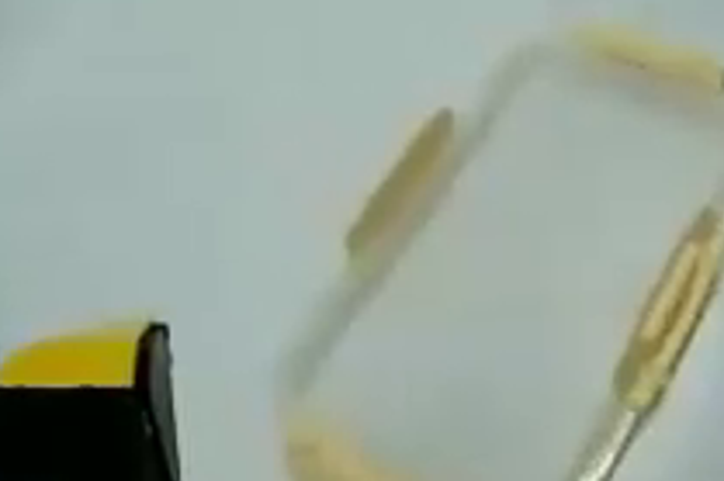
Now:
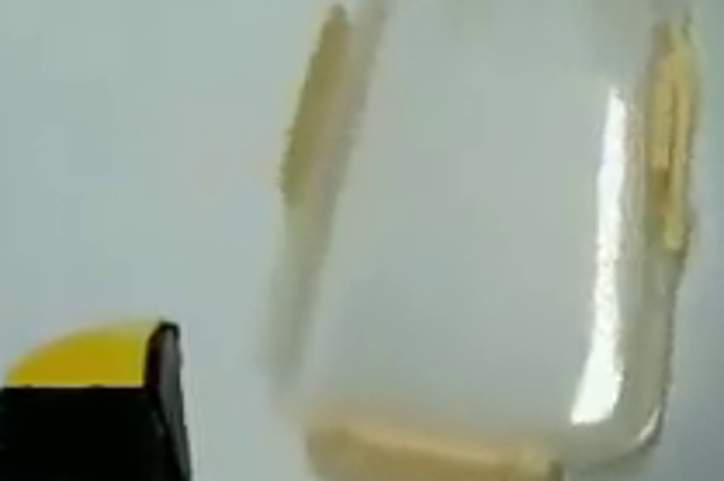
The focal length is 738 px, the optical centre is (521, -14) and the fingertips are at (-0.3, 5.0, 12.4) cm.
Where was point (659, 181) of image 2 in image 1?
[646, 348]
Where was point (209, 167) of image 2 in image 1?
[297, 203]
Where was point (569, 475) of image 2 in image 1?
out of view
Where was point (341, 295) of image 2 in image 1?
[361, 345]
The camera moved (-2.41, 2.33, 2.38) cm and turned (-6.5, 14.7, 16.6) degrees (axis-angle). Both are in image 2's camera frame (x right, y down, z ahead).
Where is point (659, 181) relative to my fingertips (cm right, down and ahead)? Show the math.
Match in image 1: (646, 348)
Lens distortion: too large to triangulate
Depth ≈ 17.2 cm
Right of the camera ≈ 3.4 cm
Down from the camera ≈ 4.7 cm
Offset = (right, down, depth) − fingertips = (3.4, 4.7, 17.2) − (-0.3, 5.0, 12.4) = (3.7, -0.3, 4.8) cm
Between the fingers? no
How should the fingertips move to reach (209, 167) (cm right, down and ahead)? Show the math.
Match in image 1: (297, 203)
Lens distortion: too large to triangulate
Depth ≈ 22.1 cm
Right of the camera ≈ -10.2 cm
Down from the camera ≈ 6.0 cm
Offset = (right, down, depth) − fingertips = (-10.2, 6.0, 22.1) − (-0.3, 5.0, 12.4) = (-9.9, 1.0, 9.7) cm
Between the fingers? no
